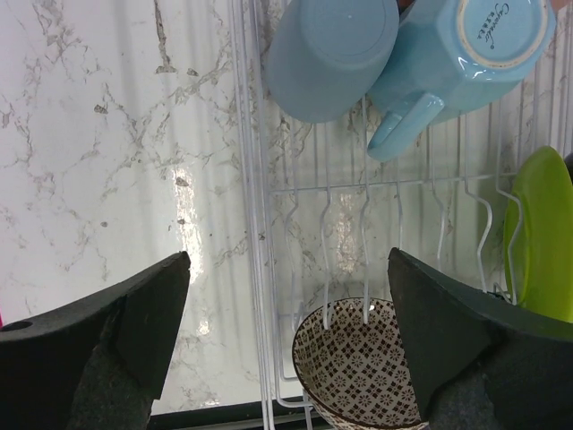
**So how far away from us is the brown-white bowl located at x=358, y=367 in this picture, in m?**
0.297m

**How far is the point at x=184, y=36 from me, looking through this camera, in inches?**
11.0in

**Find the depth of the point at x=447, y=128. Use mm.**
315mm

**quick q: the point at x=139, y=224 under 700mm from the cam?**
yep

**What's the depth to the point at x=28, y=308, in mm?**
299mm

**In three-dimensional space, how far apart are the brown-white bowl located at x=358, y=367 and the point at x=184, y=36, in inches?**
12.1in

